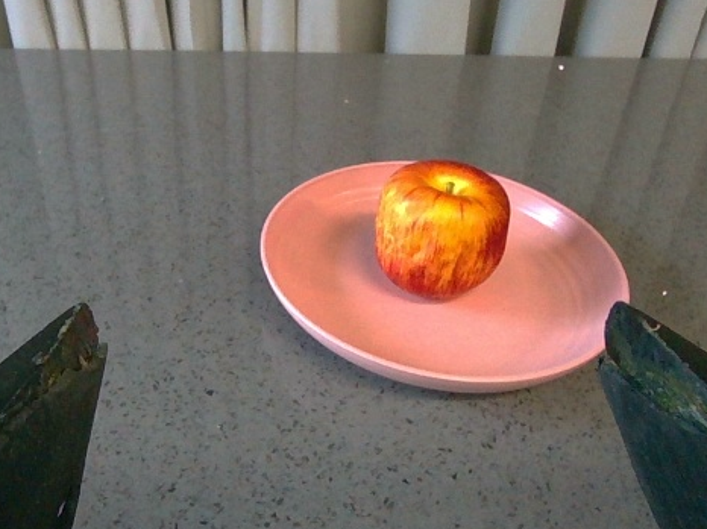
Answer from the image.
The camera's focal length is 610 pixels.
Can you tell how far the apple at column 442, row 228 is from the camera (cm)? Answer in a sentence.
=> Relative to the camera, the apple at column 442, row 228 sits at a depth of 29.1 cm.
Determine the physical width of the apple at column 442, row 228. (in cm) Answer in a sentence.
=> The breadth of the apple at column 442, row 228 is about 6.5 cm.
